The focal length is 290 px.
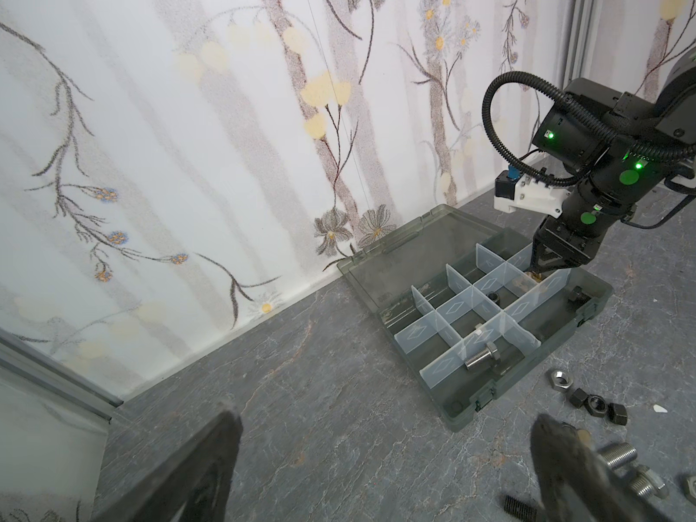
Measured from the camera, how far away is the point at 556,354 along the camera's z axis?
0.379 m

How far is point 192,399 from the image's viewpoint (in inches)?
20.74

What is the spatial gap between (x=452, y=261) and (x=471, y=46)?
1.419 ft

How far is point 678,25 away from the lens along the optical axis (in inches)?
18.49

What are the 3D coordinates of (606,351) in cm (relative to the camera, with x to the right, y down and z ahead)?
(35.8, 11.7, 36.0)

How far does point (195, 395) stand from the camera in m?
0.531

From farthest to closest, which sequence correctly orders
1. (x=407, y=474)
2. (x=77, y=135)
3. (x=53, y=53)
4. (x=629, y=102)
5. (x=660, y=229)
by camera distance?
(x=660, y=229), (x=77, y=135), (x=53, y=53), (x=407, y=474), (x=629, y=102)

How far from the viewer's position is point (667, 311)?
1.204 ft

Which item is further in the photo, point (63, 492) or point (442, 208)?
point (442, 208)

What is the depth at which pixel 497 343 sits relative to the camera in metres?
0.413

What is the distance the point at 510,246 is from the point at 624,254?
0.596 feet

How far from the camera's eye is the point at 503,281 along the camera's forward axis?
0.456 meters

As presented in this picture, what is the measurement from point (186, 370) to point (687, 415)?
745 millimetres

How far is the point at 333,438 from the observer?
15.81 inches

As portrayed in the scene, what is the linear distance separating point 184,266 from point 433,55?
0.602 metres

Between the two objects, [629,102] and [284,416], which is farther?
[284,416]

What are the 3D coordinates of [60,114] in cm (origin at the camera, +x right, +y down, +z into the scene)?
(-35.7, -17.3, 41.0)
